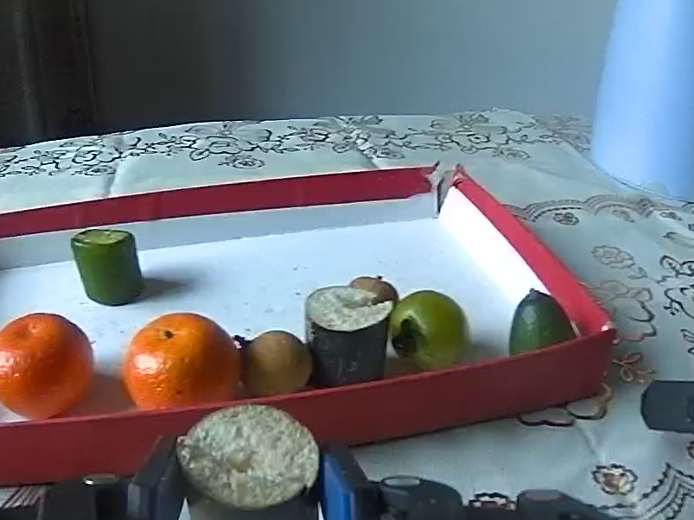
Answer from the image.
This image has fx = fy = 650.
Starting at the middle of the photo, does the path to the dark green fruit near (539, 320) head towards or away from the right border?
towards
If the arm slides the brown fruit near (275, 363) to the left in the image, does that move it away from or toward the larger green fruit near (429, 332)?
away from
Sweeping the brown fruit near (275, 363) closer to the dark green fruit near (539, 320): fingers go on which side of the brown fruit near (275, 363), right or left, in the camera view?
left
